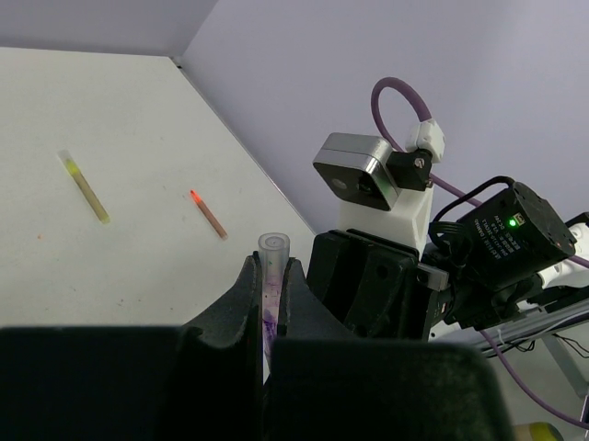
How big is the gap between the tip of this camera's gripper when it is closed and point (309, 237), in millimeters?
692

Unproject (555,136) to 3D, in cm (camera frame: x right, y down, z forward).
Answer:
(48.4, -16.0, 65.7)

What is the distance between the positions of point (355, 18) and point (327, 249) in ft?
2.203

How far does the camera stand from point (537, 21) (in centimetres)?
61.2

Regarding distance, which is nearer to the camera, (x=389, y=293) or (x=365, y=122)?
(x=389, y=293)

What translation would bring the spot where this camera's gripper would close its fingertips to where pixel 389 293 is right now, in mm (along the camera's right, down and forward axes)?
(55, 18, 35)

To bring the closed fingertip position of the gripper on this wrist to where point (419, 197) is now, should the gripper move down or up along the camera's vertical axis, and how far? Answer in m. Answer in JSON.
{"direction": "up", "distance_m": 0.032}

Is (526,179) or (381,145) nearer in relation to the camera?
(381,145)

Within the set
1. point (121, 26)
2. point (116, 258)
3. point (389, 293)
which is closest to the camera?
point (389, 293)

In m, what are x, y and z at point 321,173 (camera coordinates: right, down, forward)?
(0.017, -0.029, 0.212)

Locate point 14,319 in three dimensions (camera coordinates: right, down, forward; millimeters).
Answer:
(-283, 98, 361)

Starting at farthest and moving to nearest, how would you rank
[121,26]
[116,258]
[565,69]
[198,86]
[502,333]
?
[198,86] → [502,333] → [121,26] → [565,69] → [116,258]

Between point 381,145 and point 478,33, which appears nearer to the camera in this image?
point 381,145

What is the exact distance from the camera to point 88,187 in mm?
501

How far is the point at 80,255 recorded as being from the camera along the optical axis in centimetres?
44.3

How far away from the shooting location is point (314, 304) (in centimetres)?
9.5

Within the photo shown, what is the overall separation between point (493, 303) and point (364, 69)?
0.601 m

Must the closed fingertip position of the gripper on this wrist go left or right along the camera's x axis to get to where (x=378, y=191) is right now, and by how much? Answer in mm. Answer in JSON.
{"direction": "right", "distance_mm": 52}

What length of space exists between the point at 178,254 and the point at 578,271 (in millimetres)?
509

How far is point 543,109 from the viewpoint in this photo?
0.650 m

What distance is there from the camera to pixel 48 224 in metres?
0.436

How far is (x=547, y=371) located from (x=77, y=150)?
102.4cm

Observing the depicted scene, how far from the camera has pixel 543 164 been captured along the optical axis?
0.680m

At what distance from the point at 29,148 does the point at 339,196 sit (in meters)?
0.459

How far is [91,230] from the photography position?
0.472 meters

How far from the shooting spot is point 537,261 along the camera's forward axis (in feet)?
0.702

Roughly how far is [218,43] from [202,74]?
0.288 ft
